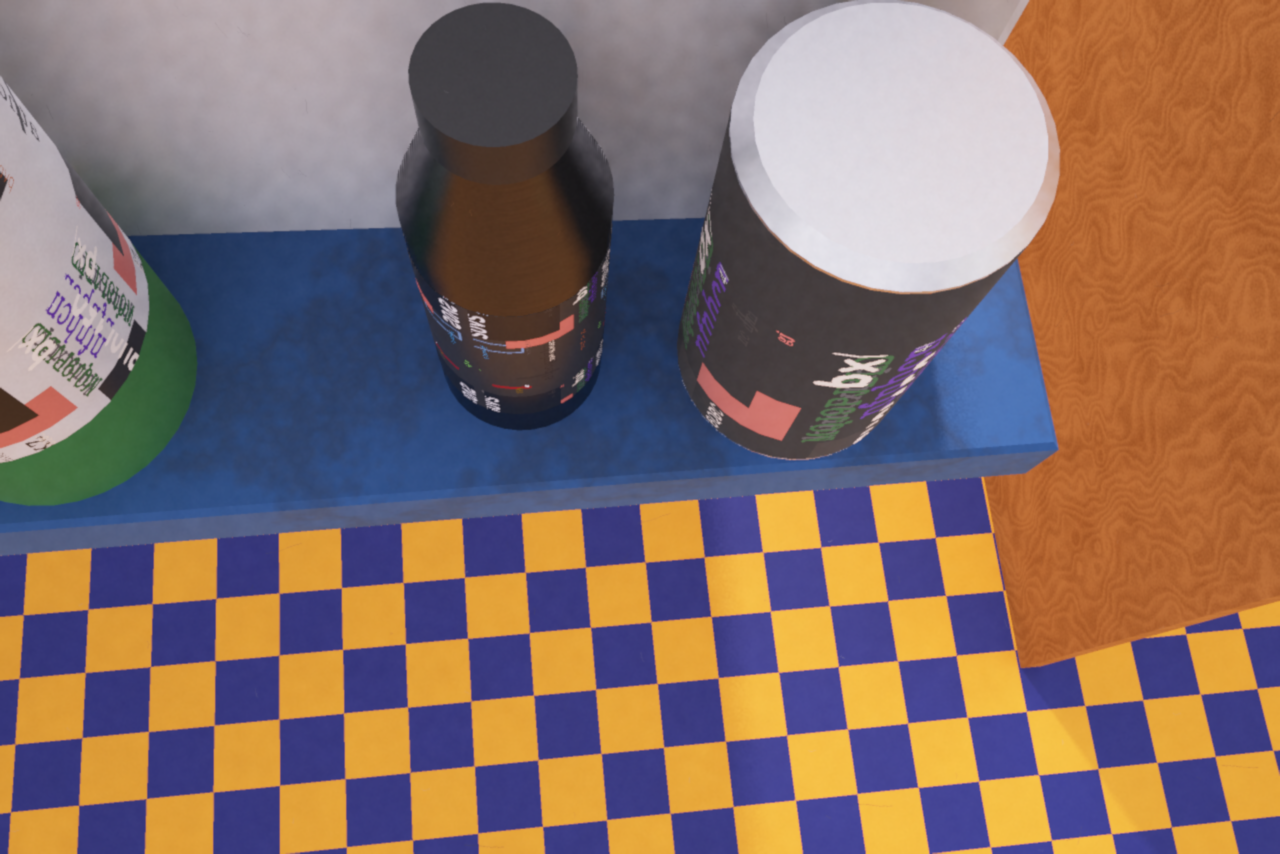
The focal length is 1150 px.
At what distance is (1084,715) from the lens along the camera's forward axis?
106.6 centimetres

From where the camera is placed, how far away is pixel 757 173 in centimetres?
21.9

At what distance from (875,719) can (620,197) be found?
823 mm

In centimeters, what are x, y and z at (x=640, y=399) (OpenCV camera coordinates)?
(0.0, -0.8, 33.2)

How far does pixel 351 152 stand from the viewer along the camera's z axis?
0.303 meters

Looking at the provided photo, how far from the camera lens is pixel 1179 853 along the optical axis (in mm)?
1033

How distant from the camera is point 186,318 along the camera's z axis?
0.329 meters

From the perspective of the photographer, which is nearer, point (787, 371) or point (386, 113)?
point (787, 371)

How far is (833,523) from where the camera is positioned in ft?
3.635

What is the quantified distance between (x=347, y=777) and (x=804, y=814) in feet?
1.333

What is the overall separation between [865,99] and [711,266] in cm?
5.4

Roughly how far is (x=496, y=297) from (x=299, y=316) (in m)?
0.116

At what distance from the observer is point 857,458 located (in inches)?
13.02

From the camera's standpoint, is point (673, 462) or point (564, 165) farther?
point (673, 462)

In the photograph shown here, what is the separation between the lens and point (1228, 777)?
1057 mm

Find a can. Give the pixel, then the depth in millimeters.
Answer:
(857,219), 216 millimeters

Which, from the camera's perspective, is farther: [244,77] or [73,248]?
[244,77]

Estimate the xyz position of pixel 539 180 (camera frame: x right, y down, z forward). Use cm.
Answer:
(-1.9, -4.7, 21.7)
